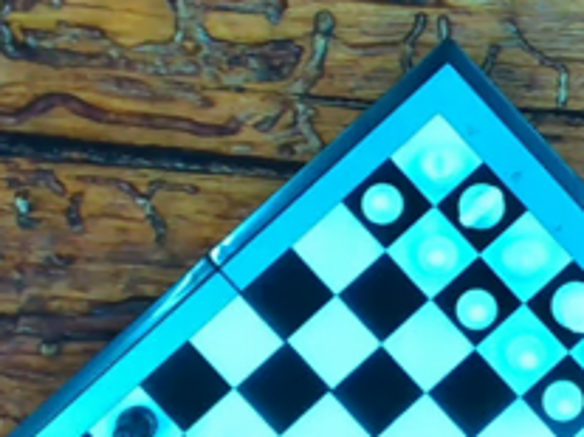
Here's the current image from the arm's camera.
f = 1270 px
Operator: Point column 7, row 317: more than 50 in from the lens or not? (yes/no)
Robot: no
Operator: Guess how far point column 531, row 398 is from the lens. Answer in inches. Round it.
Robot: 17 in
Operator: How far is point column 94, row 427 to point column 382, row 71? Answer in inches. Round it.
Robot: 6 in
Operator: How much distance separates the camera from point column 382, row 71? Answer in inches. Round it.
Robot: 18 in
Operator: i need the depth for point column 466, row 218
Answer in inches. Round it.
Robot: 17 in
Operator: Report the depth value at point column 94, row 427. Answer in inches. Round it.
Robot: 18 in
